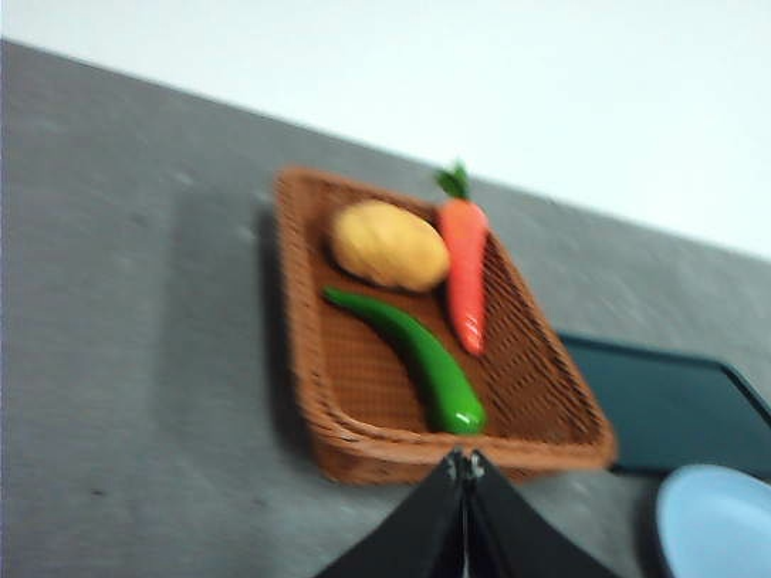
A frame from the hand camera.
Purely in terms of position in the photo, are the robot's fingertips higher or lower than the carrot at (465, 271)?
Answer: lower
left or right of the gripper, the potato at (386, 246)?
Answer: left
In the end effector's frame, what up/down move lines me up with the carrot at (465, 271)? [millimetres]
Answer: 54 mm down
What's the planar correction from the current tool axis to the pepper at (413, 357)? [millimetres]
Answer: 34 mm left, 87 mm down
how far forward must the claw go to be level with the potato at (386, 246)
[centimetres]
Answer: 35.8 cm
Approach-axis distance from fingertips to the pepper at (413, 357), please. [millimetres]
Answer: 280 mm
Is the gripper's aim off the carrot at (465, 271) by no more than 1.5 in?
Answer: no
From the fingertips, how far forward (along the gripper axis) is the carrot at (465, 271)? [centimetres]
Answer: 38.1 cm
